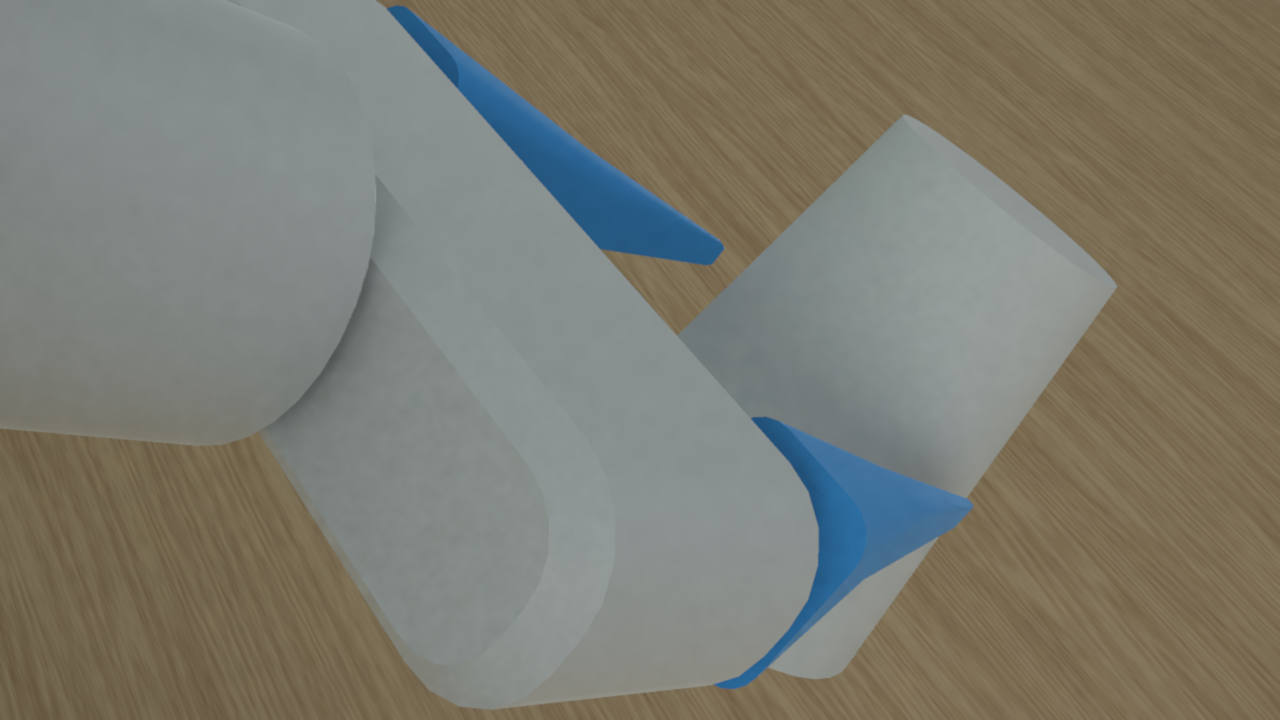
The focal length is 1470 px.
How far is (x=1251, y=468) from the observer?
1882 mm

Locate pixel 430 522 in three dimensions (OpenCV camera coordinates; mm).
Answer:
(-23, 18, 164)

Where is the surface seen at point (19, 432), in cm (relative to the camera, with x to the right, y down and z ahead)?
(-66.4, 7.8, 157.0)

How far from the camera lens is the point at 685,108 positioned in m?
2.253

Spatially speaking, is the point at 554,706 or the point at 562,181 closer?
the point at 562,181

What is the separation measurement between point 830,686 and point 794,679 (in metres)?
0.038

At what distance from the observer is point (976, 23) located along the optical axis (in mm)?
2619

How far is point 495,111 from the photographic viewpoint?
26.5cm

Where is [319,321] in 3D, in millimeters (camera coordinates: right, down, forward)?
(-37, -4, 168)

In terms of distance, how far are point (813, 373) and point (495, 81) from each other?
85 millimetres

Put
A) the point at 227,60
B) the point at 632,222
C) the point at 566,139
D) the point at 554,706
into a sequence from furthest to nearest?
the point at 554,706 > the point at 632,222 > the point at 566,139 > the point at 227,60

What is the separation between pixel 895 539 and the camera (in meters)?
0.233

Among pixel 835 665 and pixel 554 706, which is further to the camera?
pixel 554 706

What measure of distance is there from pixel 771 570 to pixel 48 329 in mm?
88

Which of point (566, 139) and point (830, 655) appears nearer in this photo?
point (566, 139)

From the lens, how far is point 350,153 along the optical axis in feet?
0.556

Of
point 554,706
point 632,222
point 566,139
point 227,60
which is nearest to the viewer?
point 227,60

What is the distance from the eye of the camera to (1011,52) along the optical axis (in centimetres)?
256.5

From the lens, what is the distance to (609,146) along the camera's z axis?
2.145 m

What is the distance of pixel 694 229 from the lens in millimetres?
327

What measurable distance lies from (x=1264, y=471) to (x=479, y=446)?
6.266ft

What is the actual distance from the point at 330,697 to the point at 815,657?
3.834 feet
